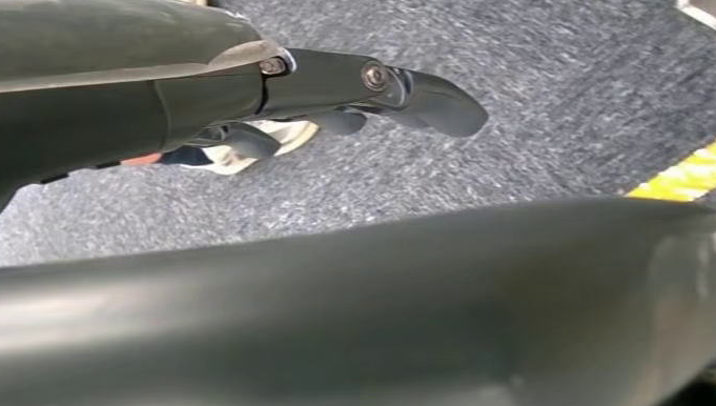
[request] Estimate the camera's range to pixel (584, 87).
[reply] 56.2 centimeters
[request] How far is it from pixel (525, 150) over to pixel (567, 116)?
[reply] 6.2 centimeters
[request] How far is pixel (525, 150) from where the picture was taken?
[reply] 58.9 centimeters
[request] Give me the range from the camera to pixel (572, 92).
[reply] 56.6 centimeters
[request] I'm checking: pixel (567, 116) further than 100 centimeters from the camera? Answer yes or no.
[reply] no
